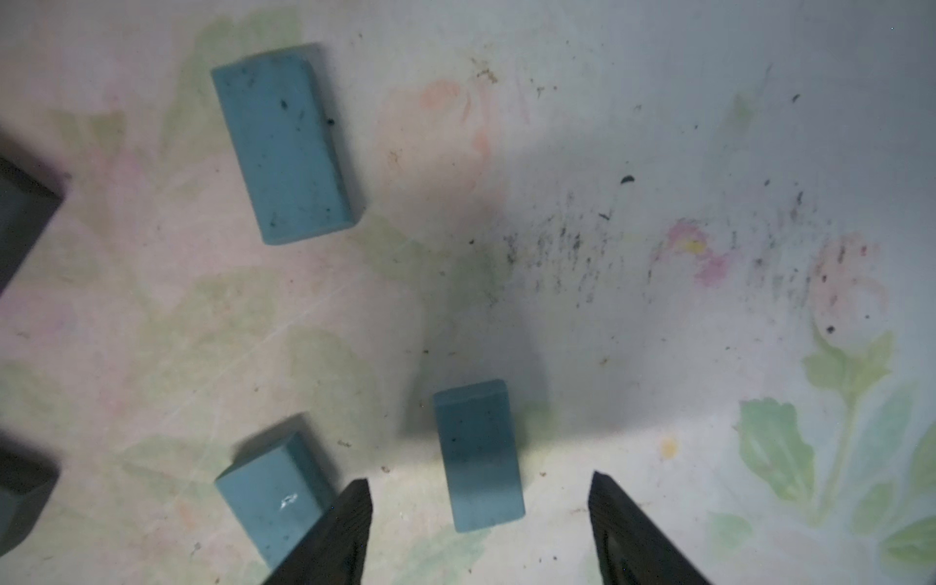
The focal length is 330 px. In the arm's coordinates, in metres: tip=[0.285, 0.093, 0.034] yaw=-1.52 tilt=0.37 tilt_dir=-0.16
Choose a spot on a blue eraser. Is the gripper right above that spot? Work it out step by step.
Blue eraser: pixel (473, 409)
Where the gripper would land: (469, 459)
Offset right in the picture: about 0.001 m
Offset up in the picture: about 0.017 m
Picture right, in the arm's axes = (cos(yaw), sin(yaw)) = (cos(-1.52), sin(-1.52)) = (0.051, -0.999)
Picture up, in the arm's axes = (-sin(yaw), cos(yaw)) = (0.999, 0.051)
Move = offset right * picture right + offset up * picture up = 0.001 * (0.051, -0.999) + 0.017 * (0.999, 0.051) = (0.017, 0.000) m
New position = tip + move = (0.285, 0.093) + (0.017, 0.000) = (0.302, 0.093) m
Length of the move = sqrt(0.017^2 + 0.000^2) = 0.017 m
Lined up (within 0.02 m)? 0.017 < 0.02, so yes
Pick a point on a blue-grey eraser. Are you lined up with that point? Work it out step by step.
Blue-grey eraser: pixel (274, 488)
Where the gripper would land: (469, 459)
Offset right in the picture: about -0.062 m
Offset up in the picture: about -0.006 m
Picture right, in the arm's axes = (cos(yaw), sin(yaw)) = (cos(-1.52), sin(-1.52)) = (0.051, -0.999)
Picture up, in the arm's axes = (-sin(yaw), cos(yaw)) = (0.999, 0.051)
Move = offset right * picture right + offset up * picture up = -0.062 * (0.051, -0.999) + (-0.006) * (0.999, 0.051) = (-0.009, 0.062) m
New position = tip + move = (0.285, 0.093) + (-0.009, 0.062) = (0.276, 0.155) m
Length of the move = sqrt((-0.009)^2 + 0.062^2) = 0.063 m
Lined up (within 0.02 m)? 0.063 >= 0.02, so no
